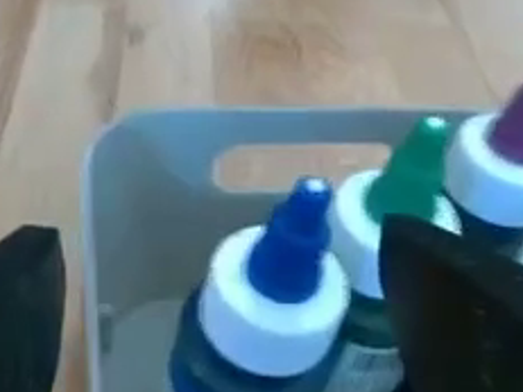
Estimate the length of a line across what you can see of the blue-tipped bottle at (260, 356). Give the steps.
Physical size ≈ 3.2 cm
Edge pixels: (180, 333), (326, 375)
Size in pixels = √((326 - 180)² + (375 - 333)²) = 152 px
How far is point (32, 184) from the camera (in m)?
0.296
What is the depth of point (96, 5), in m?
0.407
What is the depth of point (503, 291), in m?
0.078
